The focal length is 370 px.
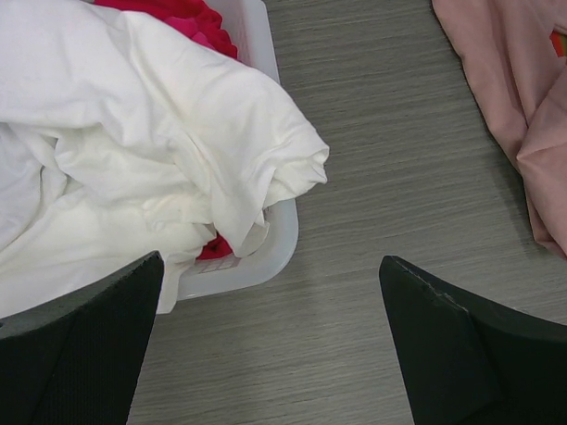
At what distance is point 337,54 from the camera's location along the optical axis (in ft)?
1.24

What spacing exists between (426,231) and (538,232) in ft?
0.33

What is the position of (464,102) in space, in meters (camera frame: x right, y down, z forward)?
(0.182, -0.111, 0.365)

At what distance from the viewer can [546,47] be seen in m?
0.35

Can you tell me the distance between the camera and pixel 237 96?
9.11 inches

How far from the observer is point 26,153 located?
0.750 ft

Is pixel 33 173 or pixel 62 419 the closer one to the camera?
pixel 62 419

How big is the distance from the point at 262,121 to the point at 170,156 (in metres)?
0.06

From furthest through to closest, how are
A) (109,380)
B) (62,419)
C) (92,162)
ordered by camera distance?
(92,162), (109,380), (62,419)

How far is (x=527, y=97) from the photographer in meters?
0.34

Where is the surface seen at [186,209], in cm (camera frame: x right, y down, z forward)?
(-6.8, -0.2, 25.6)

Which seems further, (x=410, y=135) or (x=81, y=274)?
(x=410, y=135)

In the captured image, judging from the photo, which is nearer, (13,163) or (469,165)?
(13,163)

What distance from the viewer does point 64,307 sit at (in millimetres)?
90

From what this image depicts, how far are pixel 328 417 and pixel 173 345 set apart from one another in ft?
0.49

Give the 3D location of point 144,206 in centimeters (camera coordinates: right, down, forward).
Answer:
(-9.4, -0.4, 24.5)

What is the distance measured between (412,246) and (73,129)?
0.28 metres

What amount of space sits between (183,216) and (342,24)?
0.27 meters

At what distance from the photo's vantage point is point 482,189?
34.8 centimetres

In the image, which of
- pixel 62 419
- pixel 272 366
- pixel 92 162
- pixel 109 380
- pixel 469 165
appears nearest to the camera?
pixel 62 419

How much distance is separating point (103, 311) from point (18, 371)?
0.105 ft

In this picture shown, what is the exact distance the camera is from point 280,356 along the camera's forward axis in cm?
31.8

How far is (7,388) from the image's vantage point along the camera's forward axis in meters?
0.06
